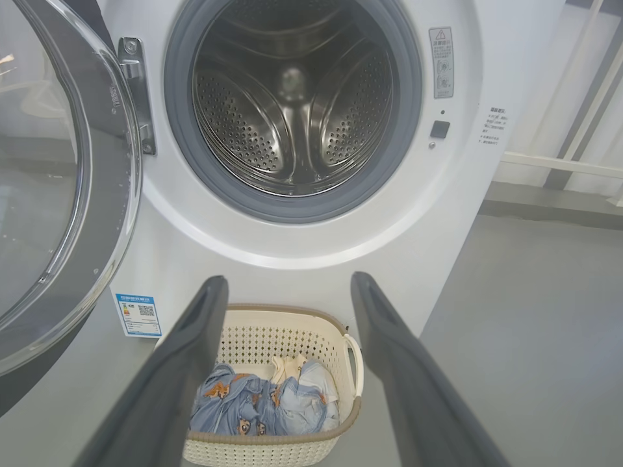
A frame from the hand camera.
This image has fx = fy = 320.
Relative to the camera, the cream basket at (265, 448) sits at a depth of 14.7 inches.
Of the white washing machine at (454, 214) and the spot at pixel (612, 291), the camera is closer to the white washing machine at (454, 214).
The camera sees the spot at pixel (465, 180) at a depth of 17.7 inches.
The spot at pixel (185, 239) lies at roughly 18.5 inches from the camera.
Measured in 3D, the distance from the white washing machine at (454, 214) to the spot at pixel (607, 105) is 48.6 inches.
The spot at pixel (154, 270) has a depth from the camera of 19.7 inches.
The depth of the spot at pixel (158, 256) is 19.1 inches.
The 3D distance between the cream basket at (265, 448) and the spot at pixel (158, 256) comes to 11.9 inches.
